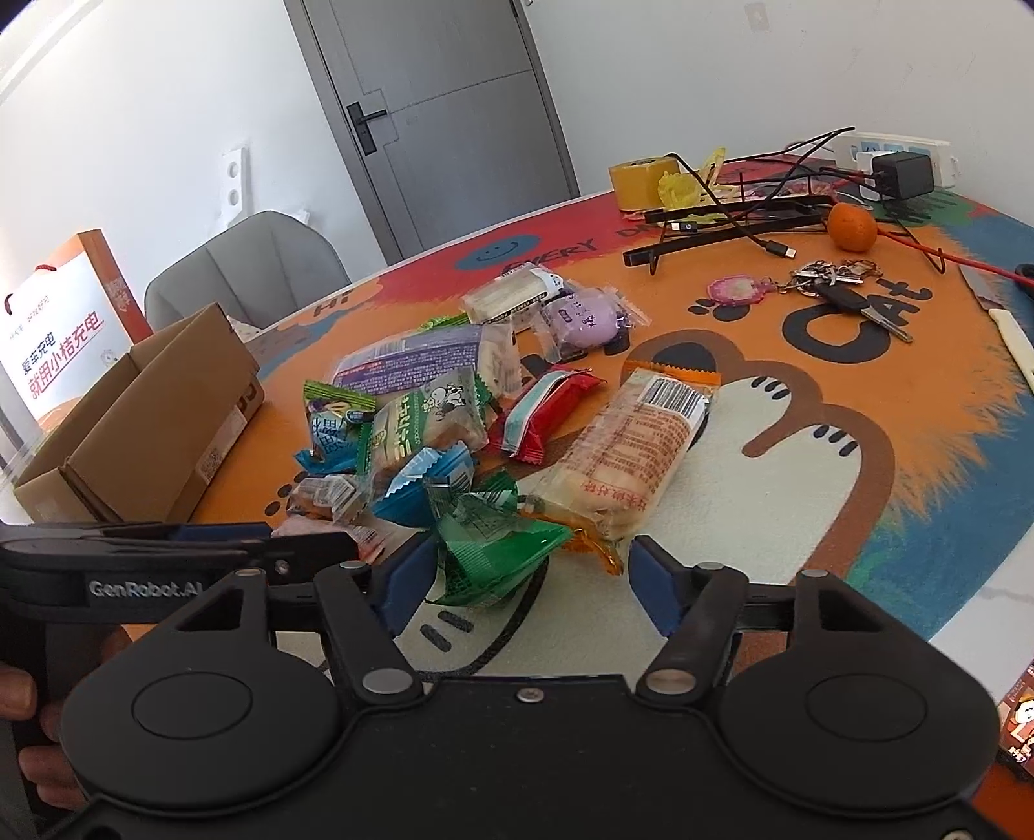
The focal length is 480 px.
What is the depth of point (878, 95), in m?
0.413
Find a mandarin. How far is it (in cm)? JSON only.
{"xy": [852, 227], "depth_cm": 28.3}
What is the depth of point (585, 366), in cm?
27.3
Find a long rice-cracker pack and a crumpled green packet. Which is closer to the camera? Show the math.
Long rice-cracker pack: pixel (634, 453), depth ≈ 17.6 cm
Crumpled green packet: pixel (498, 550), depth ≈ 15.0 cm
Comparison: 15.0 < 17.6
Closer: crumpled green packet
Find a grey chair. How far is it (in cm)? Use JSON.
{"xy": [253, 278], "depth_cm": 90.9}
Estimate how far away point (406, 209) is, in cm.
178.7
